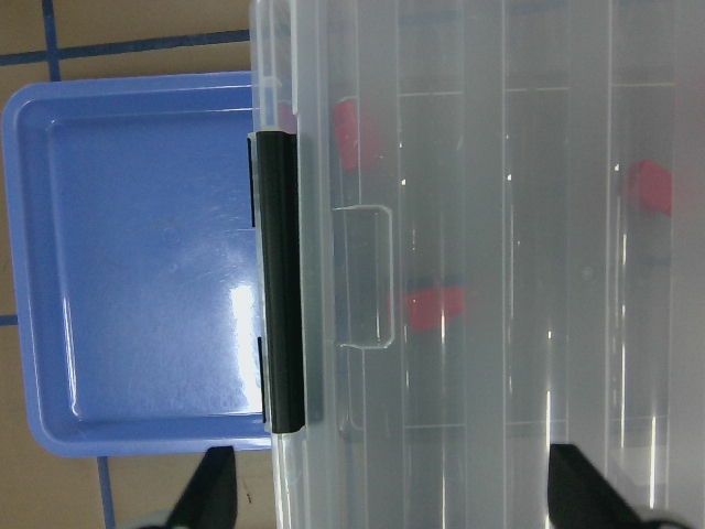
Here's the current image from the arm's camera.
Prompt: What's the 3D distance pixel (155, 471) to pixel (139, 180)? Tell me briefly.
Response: The estimated distance from pixel (139, 180) to pixel (155, 471) is 0.276 m.

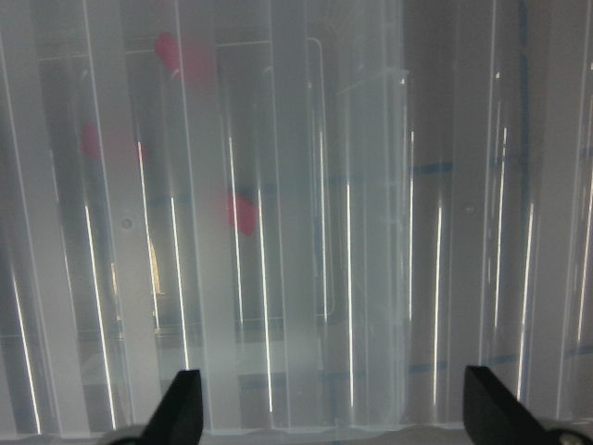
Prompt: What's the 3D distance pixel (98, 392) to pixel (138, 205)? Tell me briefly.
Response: The estimated distance from pixel (138, 205) to pixel (98, 392) is 0.149 m.

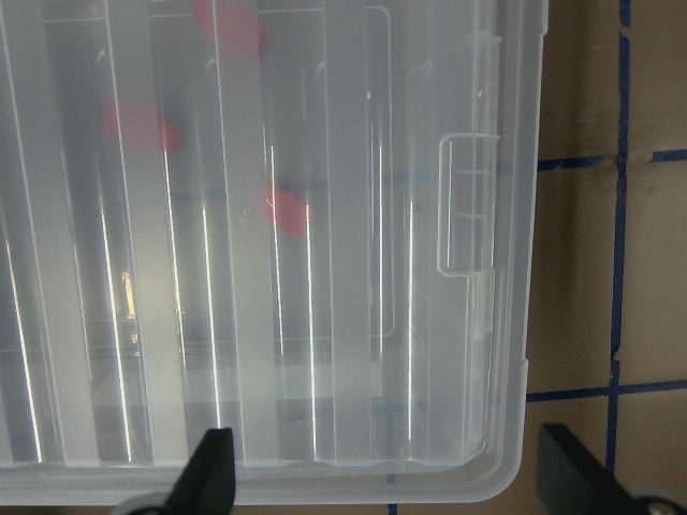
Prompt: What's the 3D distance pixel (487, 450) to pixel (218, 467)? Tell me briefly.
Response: The estimated distance from pixel (218, 467) to pixel (487, 450) is 0.243 m.

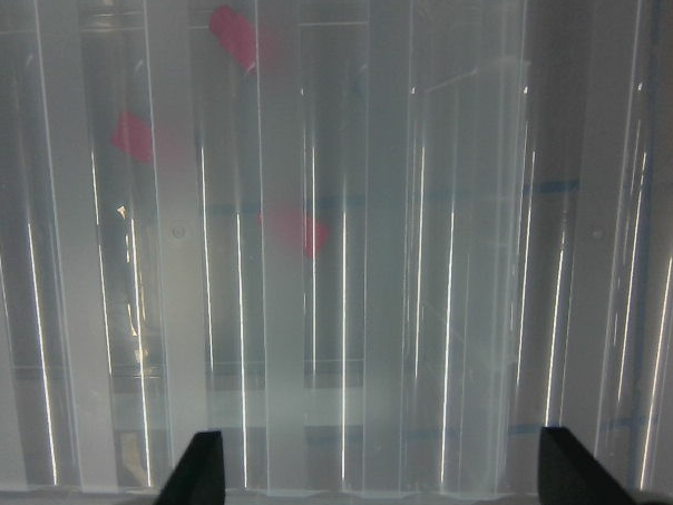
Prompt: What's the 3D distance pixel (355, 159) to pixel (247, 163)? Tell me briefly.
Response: The estimated distance from pixel (247, 163) to pixel (355, 159) is 0.061 m.

